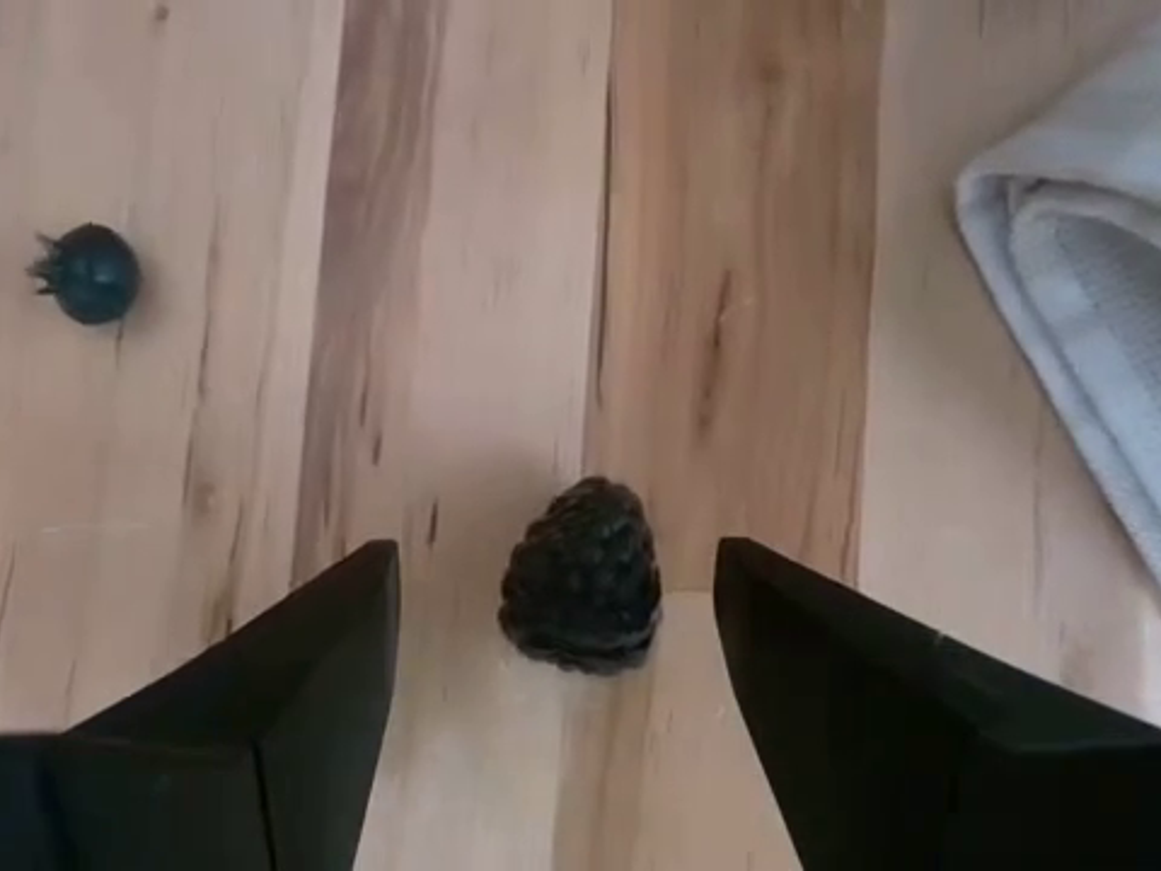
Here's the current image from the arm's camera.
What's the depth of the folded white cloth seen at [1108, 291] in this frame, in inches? It's about 4.4in away.
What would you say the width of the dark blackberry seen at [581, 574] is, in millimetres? About 22mm, judging by the image.
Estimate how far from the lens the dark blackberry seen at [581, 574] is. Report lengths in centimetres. Roughly 10.5cm from the viewpoint.
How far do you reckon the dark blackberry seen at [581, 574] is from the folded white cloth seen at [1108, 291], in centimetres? That's roughly 8.6cm.
